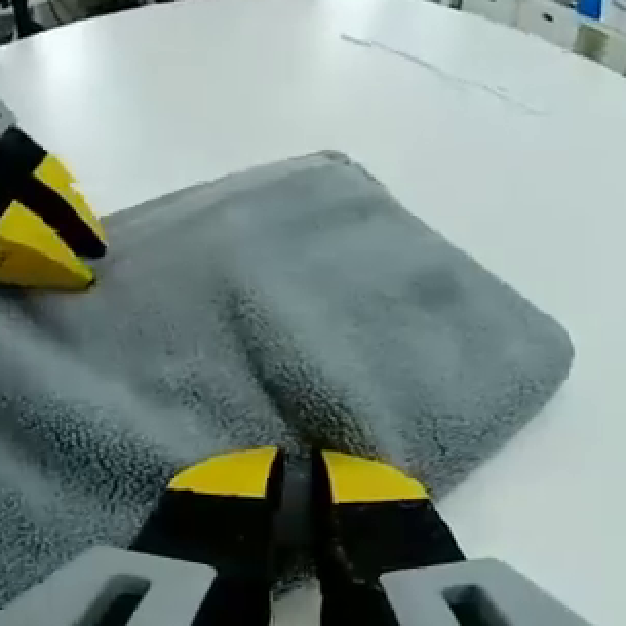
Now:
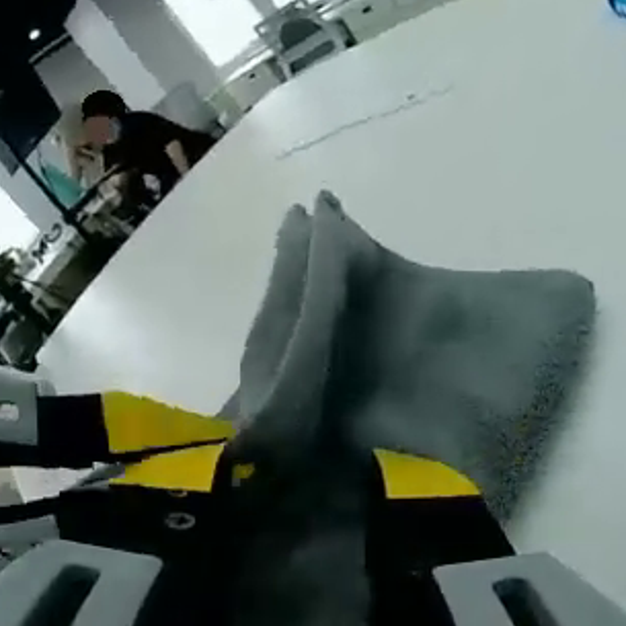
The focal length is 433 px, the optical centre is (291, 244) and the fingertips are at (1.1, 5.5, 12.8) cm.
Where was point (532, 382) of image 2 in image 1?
[491, 405]
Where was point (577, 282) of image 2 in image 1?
[566, 345]
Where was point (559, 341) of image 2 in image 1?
[531, 387]
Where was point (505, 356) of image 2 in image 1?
[472, 361]
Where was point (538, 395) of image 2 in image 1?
[490, 421]
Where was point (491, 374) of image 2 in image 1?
[451, 368]
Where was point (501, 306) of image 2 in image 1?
[489, 315]
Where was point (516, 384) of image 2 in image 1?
[470, 393]
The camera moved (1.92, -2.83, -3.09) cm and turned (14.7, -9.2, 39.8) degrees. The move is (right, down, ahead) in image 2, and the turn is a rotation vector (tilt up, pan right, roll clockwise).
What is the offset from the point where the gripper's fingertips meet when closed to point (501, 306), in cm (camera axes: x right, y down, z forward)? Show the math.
Match in image 1: (489, 315)
Lens distortion: large, but it has little effect on this depth
With the camera's turn undone = (489, 315) rotated by (-14.7, 9.2, -39.8) degrees = (624, 246)
Disparity in x = 624 - 501 = 123 px
Pixels from centre = 624 - 291 = 333 px
Depth = (focal length * move right - pixels from centre * move ahead) / disparity = (433 * 1.92 - 333 * (-3.09)) / 123 = (831.36 - (-1028.97)) / 123 = 1860.33 / 123 = 15.1 cm
Right of the camera ~ 8.1 cm
Down from the camera ~ 2.4 cm
From the fingertips = (right, down, depth) - fingertips = (8.1, 2.4, 15.1) - (1.1, 5.5, 12.8) = (7.0, -3.1, 2.3) cm
Would closing now pinch that exact spot? no
